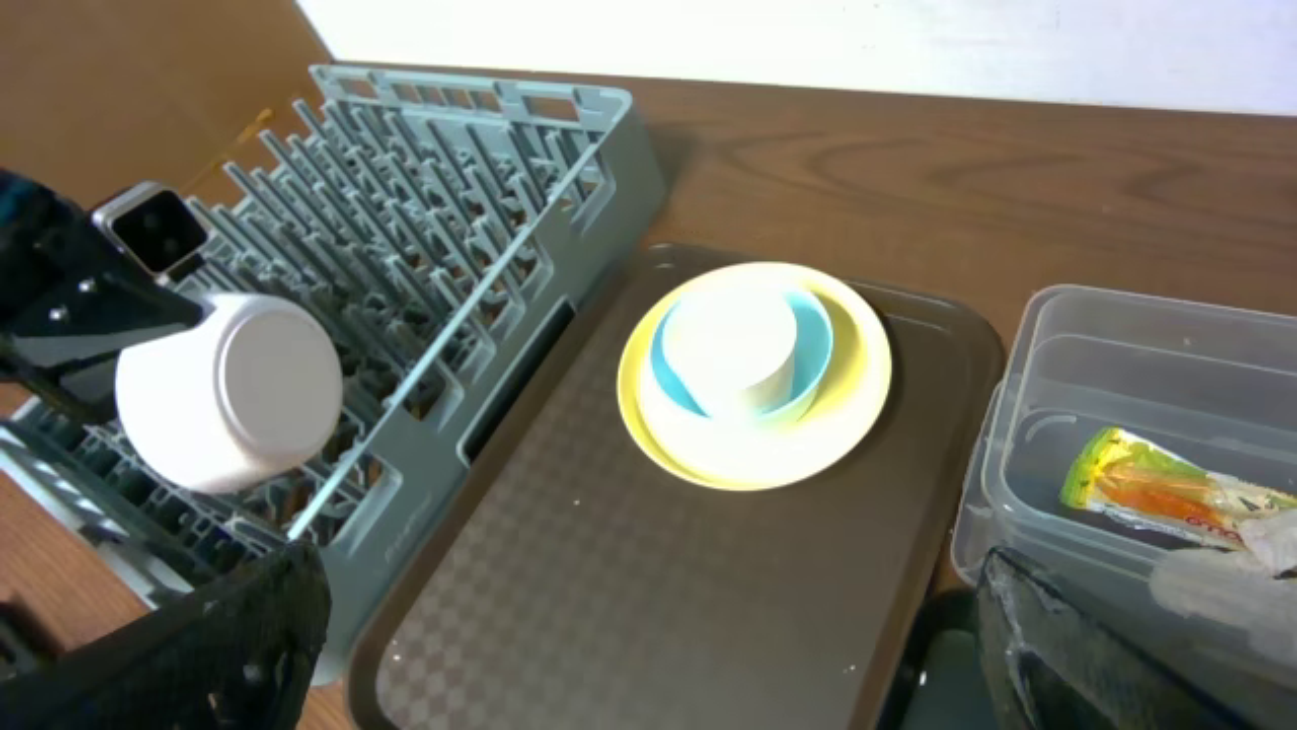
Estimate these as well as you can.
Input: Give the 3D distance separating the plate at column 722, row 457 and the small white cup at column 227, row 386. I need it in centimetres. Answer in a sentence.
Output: Measured point to point, the plate at column 722, row 457 and the small white cup at column 227, row 386 are 28.1 centimetres apart.
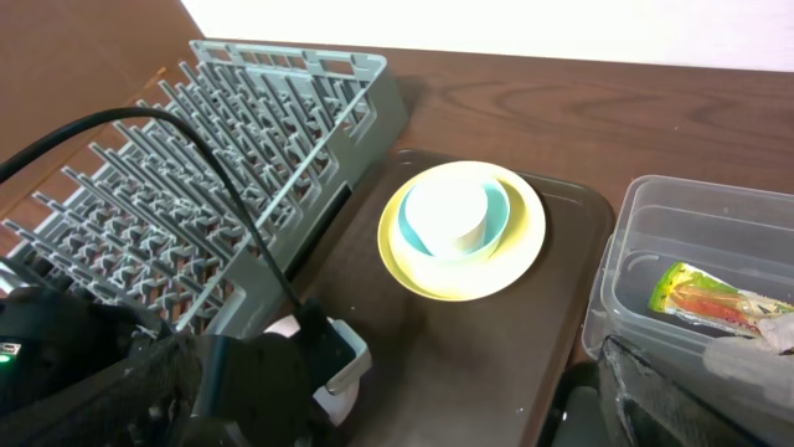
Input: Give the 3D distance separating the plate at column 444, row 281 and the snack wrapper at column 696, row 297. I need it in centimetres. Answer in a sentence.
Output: Measured point to point, the plate at column 444, row 281 and the snack wrapper at column 696, row 297 are 22.0 centimetres apart.
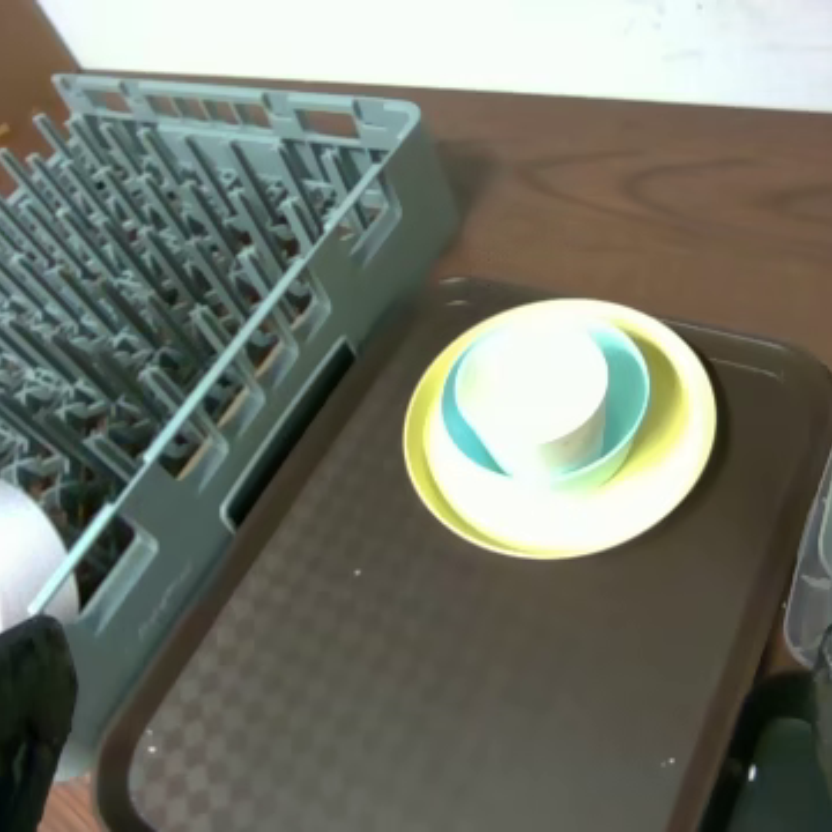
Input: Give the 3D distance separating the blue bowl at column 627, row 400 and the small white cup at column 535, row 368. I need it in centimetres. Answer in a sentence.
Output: Measured point to point, the blue bowl at column 627, row 400 and the small white cup at column 535, row 368 are 6.1 centimetres apart.
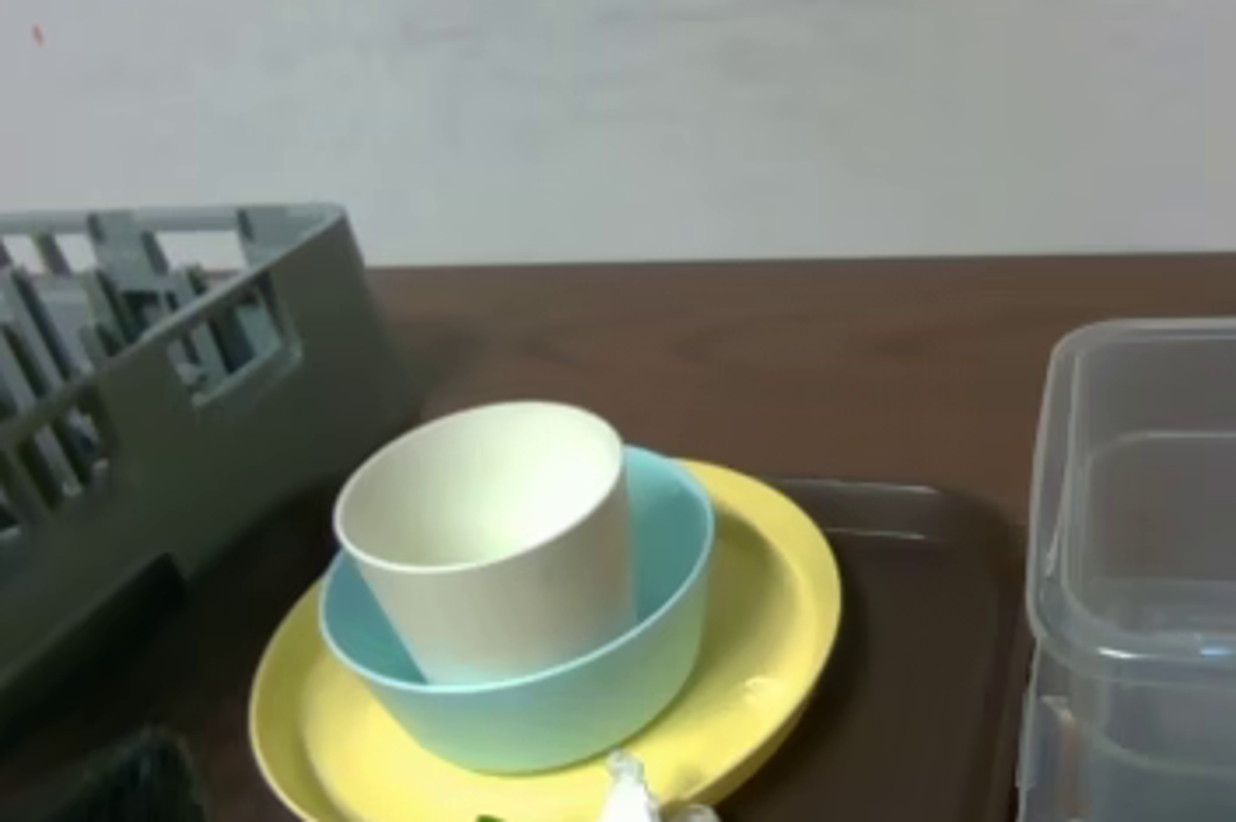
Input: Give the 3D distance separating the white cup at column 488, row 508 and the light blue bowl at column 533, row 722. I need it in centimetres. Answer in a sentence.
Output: Measured point to point, the white cup at column 488, row 508 and the light blue bowl at column 533, row 722 are 6.1 centimetres apart.
